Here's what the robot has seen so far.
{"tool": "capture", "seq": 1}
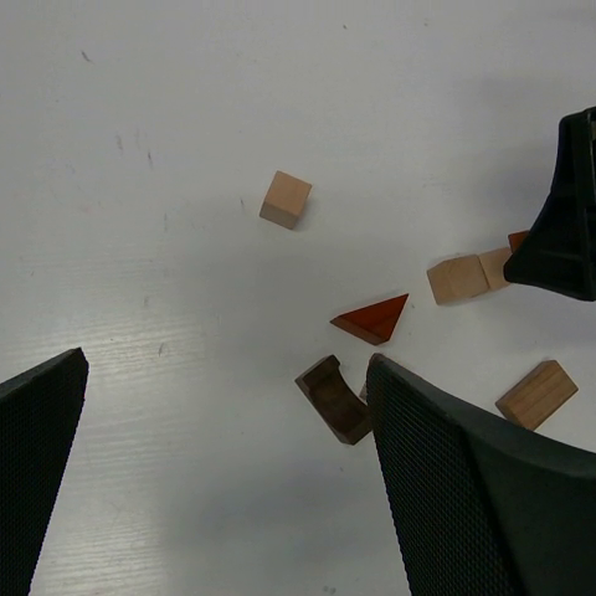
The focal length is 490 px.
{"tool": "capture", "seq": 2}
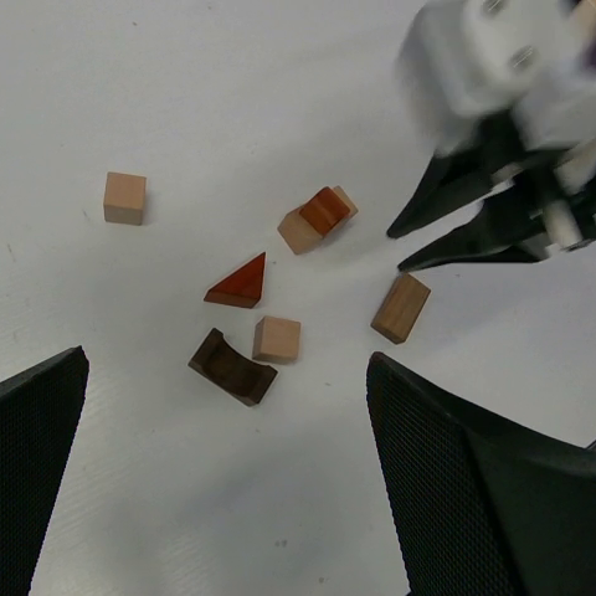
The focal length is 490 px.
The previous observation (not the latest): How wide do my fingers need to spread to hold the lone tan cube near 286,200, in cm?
3.1 cm.

